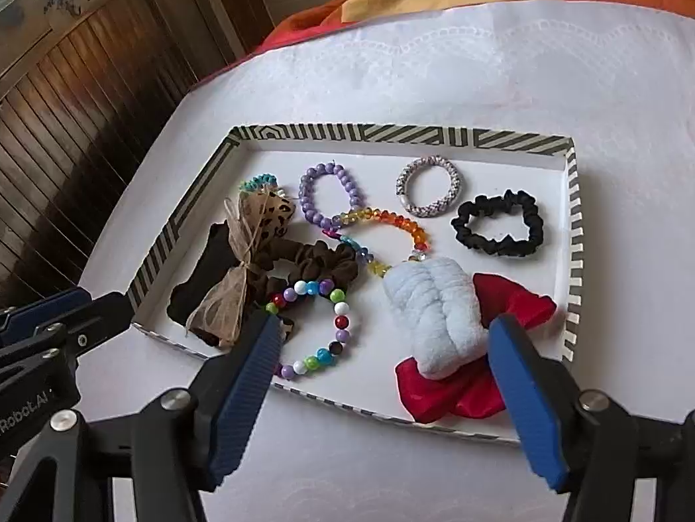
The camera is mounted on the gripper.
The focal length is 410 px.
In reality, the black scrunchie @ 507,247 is 6.8 cm wide.
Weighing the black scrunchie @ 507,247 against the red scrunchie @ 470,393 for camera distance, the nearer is the red scrunchie.
